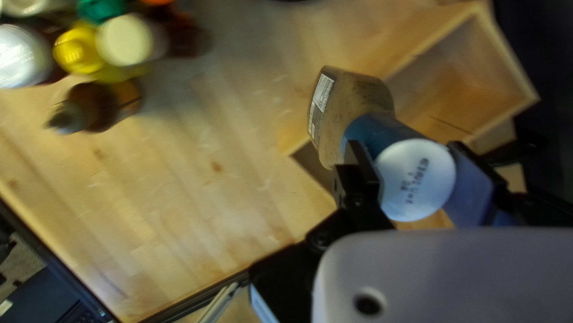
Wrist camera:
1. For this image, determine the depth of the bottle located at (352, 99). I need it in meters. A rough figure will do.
0.21
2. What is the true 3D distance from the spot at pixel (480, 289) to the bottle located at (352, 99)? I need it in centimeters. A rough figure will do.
16
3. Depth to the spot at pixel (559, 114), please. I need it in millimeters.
613
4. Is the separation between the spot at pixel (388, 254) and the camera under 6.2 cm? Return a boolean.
false
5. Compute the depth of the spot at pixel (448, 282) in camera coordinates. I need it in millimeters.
73
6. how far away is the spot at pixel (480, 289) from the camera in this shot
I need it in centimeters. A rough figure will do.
7
